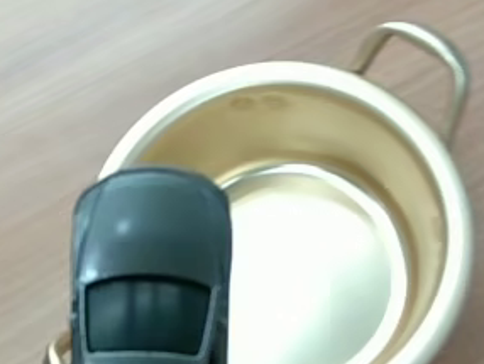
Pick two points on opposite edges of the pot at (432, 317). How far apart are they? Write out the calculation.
Physical size ≈ 15.3 cm
Opposite edges: (248, 66), (437, 349)
Size in the image = √((437 - 248)² + (349 - 66)²) = 340 px
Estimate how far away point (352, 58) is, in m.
0.378
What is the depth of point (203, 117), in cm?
31.9
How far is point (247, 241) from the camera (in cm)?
34.8
